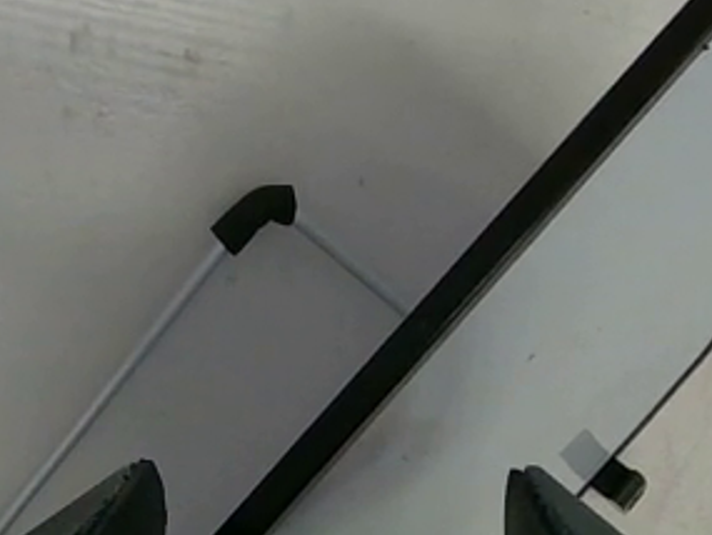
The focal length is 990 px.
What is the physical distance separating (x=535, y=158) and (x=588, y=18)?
46 mm

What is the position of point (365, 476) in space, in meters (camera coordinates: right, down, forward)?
(0.002, 0.035, 0.161)

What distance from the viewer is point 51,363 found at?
28.2 centimetres

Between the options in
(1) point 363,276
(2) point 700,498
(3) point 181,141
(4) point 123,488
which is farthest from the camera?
(2) point 700,498

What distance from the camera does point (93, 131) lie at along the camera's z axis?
0.897 feet

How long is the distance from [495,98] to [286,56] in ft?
0.223

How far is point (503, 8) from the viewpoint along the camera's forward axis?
30.6 centimetres

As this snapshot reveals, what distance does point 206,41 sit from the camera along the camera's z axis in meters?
0.278

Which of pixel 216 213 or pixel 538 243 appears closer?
pixel 538 243

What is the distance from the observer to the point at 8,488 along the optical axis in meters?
0.286

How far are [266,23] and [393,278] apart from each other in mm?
85

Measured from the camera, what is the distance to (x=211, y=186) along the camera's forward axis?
0.287 m

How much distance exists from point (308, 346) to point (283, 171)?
55mm

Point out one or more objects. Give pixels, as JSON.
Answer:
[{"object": "thin wire leg", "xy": [113, 391]}]

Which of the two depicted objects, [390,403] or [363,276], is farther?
[363,276]

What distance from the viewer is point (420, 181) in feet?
1.012

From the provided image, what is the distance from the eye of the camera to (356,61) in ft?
0.964

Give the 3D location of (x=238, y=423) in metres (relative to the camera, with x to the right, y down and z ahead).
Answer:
(-0.037, 0.049, 0.306)
